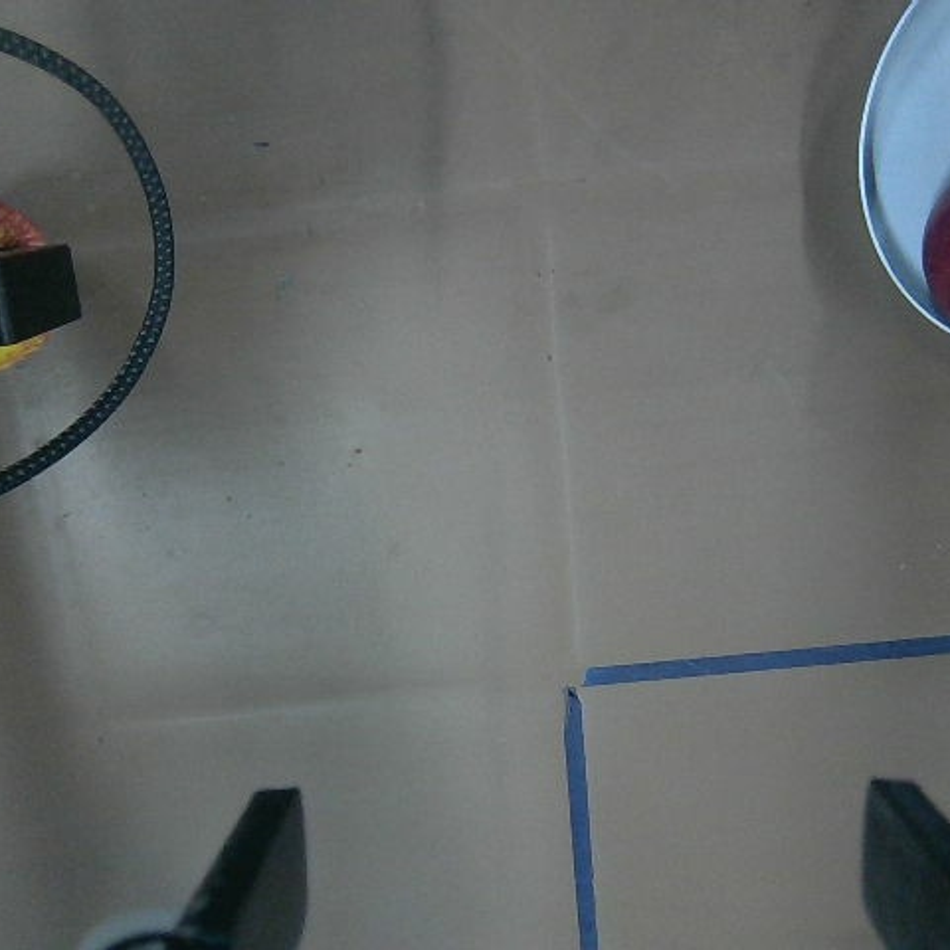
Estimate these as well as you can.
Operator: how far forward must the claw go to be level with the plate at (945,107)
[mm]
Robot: 250 millimeters
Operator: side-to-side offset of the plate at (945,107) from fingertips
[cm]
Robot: right by 17.4 centimeters
